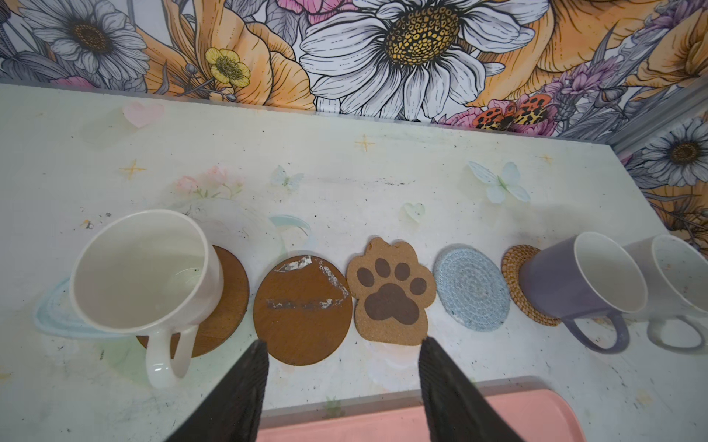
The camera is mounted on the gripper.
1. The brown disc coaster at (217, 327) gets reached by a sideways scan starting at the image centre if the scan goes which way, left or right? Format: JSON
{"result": "left"}
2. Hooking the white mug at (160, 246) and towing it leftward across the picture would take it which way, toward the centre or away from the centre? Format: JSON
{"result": "away from the centre"}
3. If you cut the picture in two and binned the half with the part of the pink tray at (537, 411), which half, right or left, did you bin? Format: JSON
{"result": "right"}
